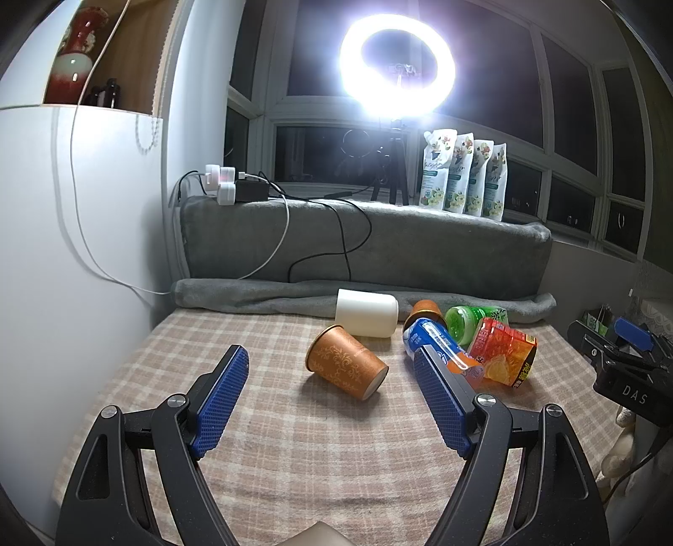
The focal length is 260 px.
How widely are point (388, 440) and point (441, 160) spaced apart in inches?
24.50

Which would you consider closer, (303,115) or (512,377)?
(512,377)

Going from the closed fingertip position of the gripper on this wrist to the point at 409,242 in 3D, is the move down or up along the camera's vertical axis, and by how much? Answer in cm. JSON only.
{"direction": "up", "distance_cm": 10.4}

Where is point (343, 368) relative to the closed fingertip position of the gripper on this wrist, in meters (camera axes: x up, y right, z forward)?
(-0.067, 0.013, 0.152)

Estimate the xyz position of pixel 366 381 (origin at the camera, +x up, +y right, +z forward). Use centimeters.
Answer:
(-11.3, 3.7, 26.8)

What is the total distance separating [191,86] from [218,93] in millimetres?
161

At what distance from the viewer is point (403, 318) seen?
461mm

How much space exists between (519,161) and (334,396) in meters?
1.536

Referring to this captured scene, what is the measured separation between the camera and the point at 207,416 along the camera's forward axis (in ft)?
0.227

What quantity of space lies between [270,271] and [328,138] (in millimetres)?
908

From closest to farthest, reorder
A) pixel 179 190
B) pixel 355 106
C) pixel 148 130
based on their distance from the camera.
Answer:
pixel 148 130, pixel 179 190, pixel 355 106

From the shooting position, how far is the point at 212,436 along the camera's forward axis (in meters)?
0.069

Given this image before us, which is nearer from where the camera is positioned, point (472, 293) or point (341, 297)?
point (341, 297)

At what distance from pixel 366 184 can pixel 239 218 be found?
908 millimetres

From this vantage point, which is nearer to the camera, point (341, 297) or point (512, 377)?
point (512, 377)

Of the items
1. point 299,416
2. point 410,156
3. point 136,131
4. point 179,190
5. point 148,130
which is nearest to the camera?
point 299,416

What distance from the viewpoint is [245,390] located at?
29.0cm

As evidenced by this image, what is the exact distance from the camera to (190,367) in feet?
1.021

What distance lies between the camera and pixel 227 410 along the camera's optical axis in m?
0.085

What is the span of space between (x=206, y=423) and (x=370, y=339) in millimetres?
365

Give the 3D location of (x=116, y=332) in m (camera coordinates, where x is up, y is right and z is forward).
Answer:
(-0.091, -0.372, 0.324)

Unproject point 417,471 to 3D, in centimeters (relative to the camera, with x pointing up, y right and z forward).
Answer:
(-19.0, 8.4, 19.5)

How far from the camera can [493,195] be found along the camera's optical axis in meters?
0.596

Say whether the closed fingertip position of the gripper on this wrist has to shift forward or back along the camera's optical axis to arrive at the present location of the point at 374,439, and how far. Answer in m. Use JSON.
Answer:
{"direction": "forward", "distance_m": 0.106}

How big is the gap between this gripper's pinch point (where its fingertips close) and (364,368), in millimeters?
164

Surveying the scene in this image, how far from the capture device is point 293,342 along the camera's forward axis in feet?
1.294

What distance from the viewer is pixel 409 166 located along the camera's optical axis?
3.635 feet
